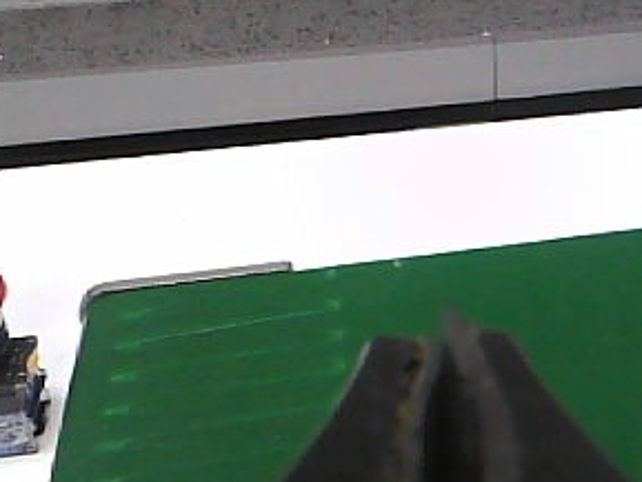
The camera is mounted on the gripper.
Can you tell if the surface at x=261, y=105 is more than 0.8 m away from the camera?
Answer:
No
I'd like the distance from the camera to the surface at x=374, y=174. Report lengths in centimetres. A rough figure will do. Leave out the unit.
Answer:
58
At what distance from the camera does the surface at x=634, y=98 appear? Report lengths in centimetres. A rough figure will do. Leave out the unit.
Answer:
60
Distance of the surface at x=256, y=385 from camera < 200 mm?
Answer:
No
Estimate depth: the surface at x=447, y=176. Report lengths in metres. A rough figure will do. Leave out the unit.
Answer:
0.57
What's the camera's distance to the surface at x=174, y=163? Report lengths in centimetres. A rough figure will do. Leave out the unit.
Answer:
61
